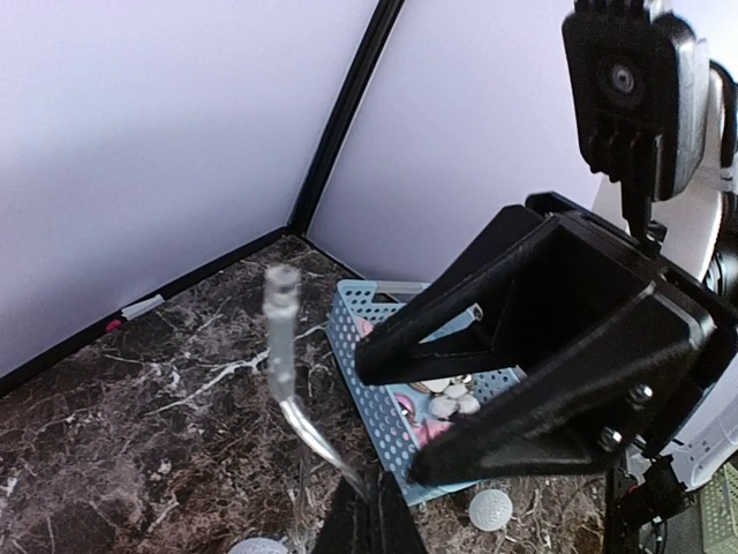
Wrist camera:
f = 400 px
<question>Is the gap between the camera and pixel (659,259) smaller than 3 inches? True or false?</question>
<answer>false</answer>
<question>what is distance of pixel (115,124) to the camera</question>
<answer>about 12.0 inches</answer>
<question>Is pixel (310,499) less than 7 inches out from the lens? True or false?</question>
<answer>false</answer>
